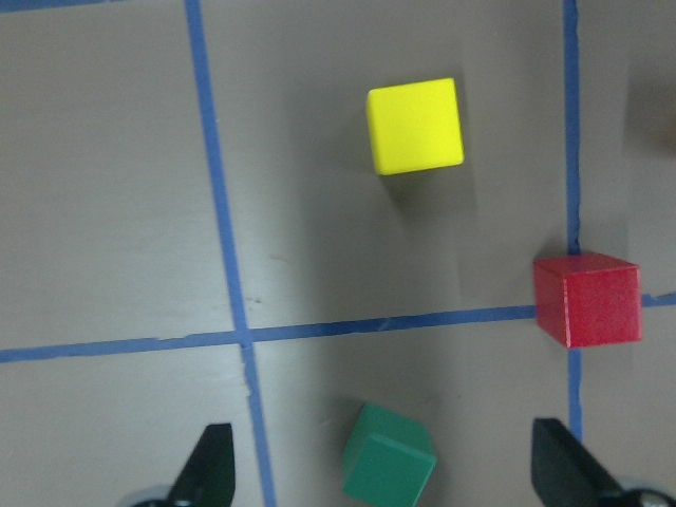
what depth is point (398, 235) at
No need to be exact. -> 14 in
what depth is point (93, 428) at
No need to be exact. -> 15 in
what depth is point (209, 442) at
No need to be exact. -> 5 in
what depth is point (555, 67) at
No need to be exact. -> 13 in
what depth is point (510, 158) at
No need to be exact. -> 13 in
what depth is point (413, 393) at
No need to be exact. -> 14 in
